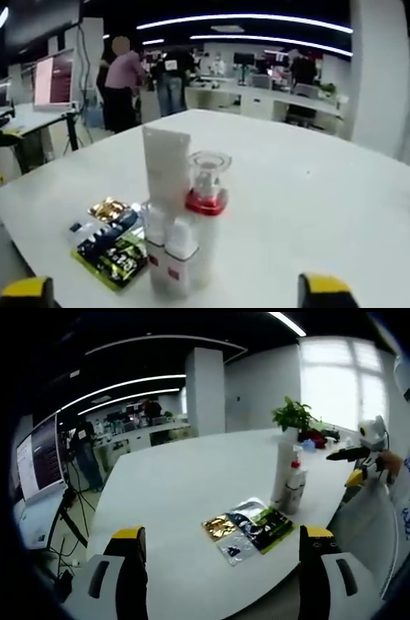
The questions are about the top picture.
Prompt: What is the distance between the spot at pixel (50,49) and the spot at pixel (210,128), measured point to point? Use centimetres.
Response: Approx. 478.1 cm

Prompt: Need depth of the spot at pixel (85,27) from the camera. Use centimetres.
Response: Approx. 351.0 cm

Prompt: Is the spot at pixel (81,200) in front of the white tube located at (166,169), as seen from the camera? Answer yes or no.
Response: No

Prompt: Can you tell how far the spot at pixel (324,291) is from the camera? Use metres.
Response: Approx. 0.072 m

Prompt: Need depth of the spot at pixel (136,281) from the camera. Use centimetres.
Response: Approx. 23.0 cm

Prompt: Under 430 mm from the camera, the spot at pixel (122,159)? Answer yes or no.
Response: No

